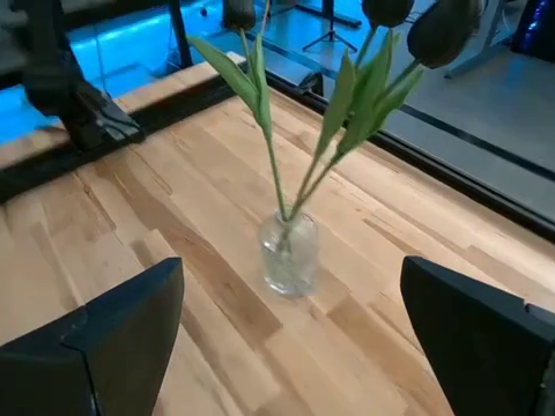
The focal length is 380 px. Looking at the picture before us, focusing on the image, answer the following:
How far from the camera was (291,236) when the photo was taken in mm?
388

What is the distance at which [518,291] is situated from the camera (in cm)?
42.8

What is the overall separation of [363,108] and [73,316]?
25.7 centimetres

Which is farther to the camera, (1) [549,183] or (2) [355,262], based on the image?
(1) [549,183]

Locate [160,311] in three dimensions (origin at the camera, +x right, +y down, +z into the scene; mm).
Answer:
(-27, 24, 85)

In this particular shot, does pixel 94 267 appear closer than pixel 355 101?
No

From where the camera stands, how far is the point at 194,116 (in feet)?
2.42

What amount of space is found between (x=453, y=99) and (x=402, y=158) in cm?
208.5

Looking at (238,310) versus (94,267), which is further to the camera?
(94,267)

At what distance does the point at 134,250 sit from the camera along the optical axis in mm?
505

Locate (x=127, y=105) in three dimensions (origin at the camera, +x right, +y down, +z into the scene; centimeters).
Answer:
(-31.1, -21.2, 76.6)

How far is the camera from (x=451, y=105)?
2.34m

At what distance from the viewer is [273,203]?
0.55m

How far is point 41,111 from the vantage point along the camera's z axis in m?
0.55

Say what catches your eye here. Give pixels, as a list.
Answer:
- clear glass vase (288, 254)

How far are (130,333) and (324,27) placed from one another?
3.63 meters

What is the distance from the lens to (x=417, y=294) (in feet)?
0.32

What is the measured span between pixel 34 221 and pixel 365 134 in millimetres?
517
